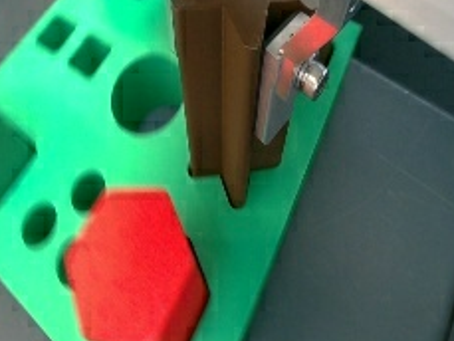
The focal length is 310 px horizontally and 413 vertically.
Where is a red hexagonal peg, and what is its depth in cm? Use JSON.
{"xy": [133, 272], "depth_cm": 12.2}
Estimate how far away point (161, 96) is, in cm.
26.6
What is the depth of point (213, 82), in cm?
14.3
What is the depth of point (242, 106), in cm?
13.1
